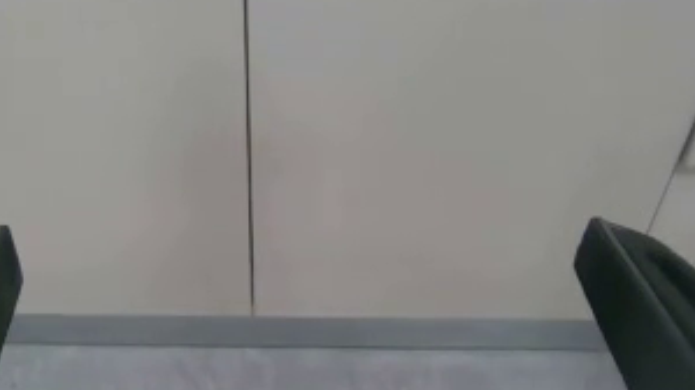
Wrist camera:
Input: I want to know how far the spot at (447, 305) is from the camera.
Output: 35.6 in.
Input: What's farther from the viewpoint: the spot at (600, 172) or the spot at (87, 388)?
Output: The spot at (87, 388).
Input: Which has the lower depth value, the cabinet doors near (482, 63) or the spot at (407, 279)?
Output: The cabinet doors near (482, 63).
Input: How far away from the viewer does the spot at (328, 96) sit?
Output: 28.2 in.
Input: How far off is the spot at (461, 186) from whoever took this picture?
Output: 31.2 in.
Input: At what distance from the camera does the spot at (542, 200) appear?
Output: 31.9 in.
